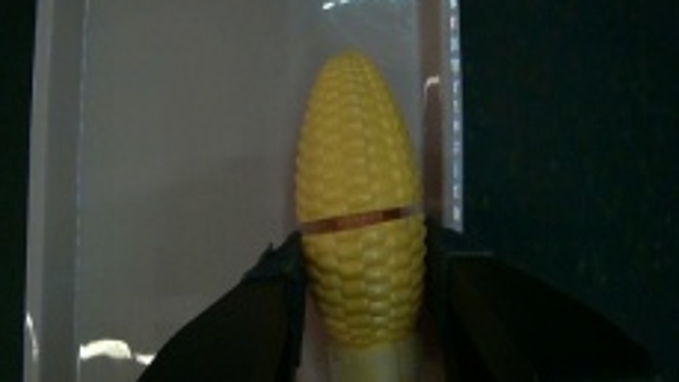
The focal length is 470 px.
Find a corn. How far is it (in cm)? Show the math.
Position in the image: (357, 182)
Edge pixels: (305, 232), (423, 223)
Size in the image = √((423 - 305)² + (232 - 223)²) = 118 px
Real size ≈ 3.4 cm
Distance = focal length · real size / size in the image = 470 · 3.4 / 118 = 13.5 cm
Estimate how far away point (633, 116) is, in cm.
15.5
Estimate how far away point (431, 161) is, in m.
0.155
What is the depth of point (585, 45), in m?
0.158
